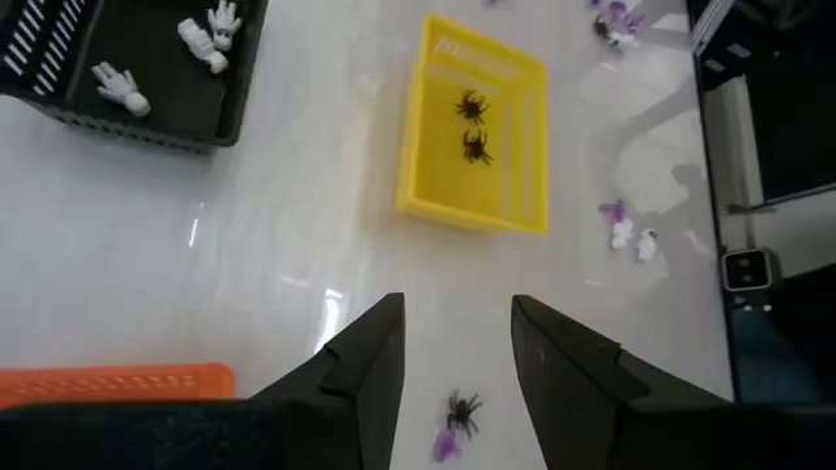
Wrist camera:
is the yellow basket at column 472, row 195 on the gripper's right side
Yes
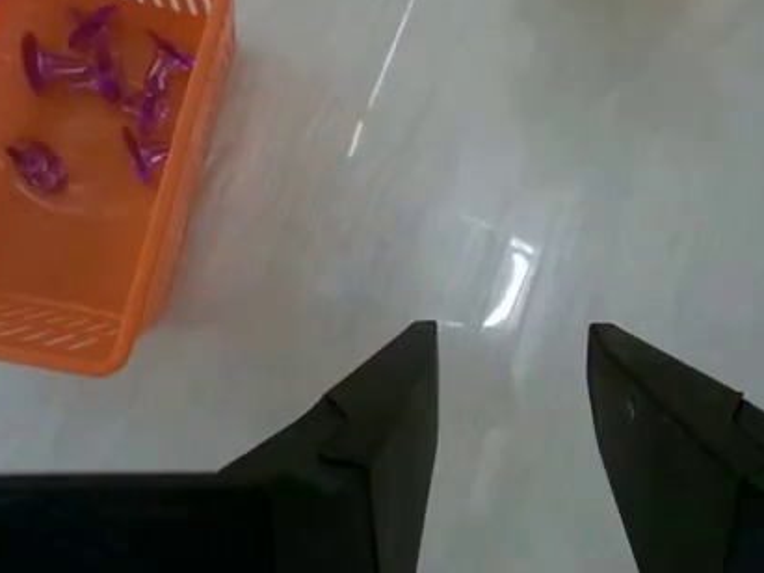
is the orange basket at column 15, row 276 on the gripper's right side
No
